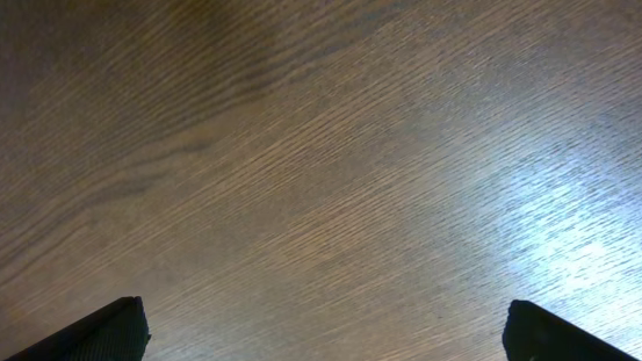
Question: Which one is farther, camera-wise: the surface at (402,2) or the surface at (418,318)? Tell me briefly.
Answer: The surface at (418,318), it's more distant.

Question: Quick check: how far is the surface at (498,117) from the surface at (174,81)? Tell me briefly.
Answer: About 7.1 inches.

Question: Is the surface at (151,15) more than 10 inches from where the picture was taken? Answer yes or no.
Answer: no

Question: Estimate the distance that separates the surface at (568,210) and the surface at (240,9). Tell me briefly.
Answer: Roughly 8.4 inches in a straight line.

